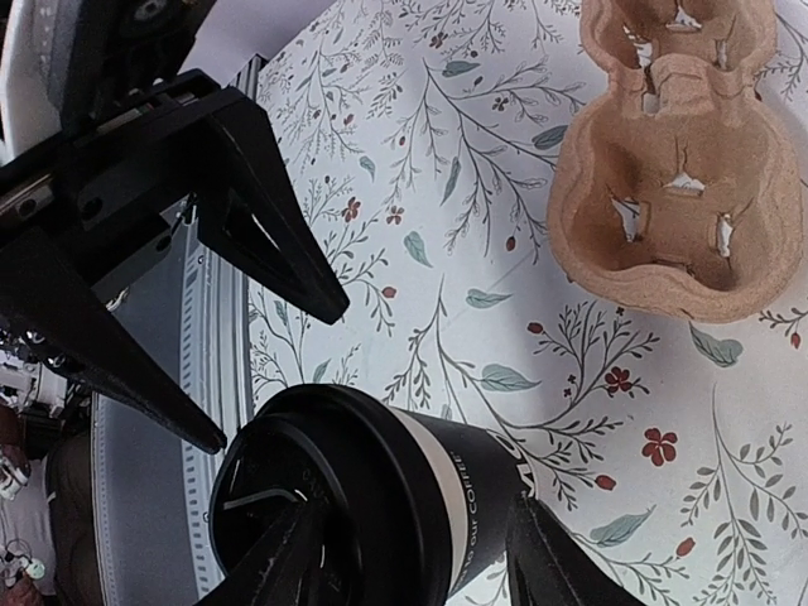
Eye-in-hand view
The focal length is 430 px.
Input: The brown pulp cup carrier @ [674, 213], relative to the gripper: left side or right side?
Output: Right
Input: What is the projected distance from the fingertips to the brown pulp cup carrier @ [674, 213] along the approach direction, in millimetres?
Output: 113 mm
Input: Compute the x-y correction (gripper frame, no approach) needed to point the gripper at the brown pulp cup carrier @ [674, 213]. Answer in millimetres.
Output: Right: 127 mm, then up: 50 mm
